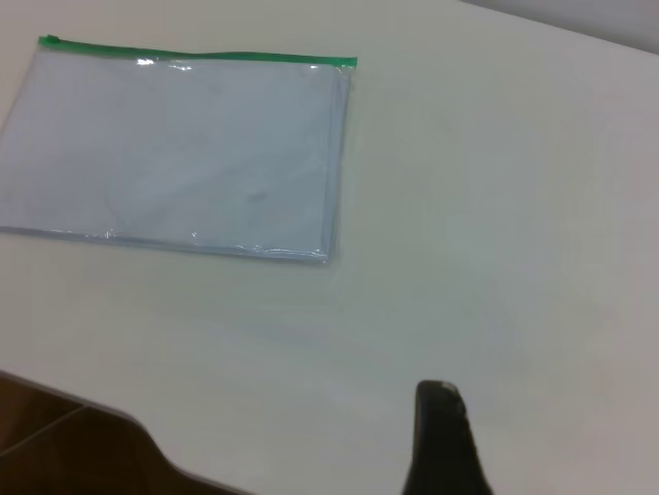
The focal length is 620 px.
[request] Distance of pixel (348, 337) from the lens?
[reply] Approx. 453mm.
[request] Roughly how far is pixel (302, 254) from pixel (417, 118) in the actual scene?
[reply] Approx. 179mm.
[request] Need depth of pixel (417, 118) from the camera.
[reply] Approx. 567mm.
[request] Estimate the distance between the camera and pixel (302, 254).
[reply] Approx. 487mm.
[request] How far does the camera sit from pixel (613, 453)?
[reply] Approx. 429mm.
[request] Find the real distance, not the image one, between pixel (100, 388) and pixel (348, 337).
[reply] Approx. 172mm.
[request] What distance is there between pixel (415, 328) and pixel (613, 453)?
[reply] Approx. 155mm.
